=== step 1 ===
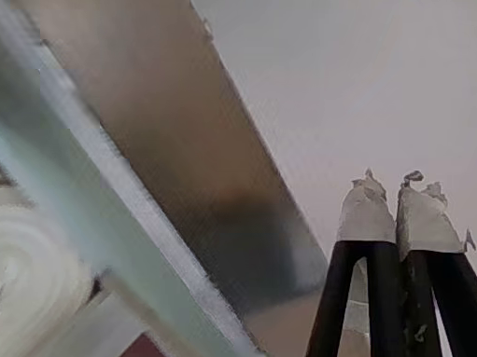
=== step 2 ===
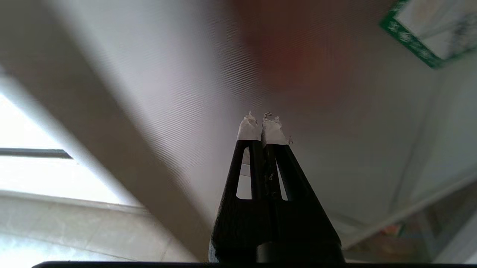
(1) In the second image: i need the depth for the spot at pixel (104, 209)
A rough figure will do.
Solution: Close to 1.78 meters.
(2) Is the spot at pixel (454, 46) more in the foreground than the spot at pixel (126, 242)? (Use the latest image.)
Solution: Yes
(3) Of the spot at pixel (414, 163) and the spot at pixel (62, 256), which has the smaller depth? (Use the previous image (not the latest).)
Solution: The spot at pixel (414, 163) is closest.
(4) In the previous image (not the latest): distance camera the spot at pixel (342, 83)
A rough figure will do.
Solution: Depth: 0.34 meters.
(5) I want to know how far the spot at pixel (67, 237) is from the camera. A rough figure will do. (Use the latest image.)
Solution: 1.72 meters or so.
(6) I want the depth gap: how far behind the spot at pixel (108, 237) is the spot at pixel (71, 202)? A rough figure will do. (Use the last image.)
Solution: Just about 0.25 meters.
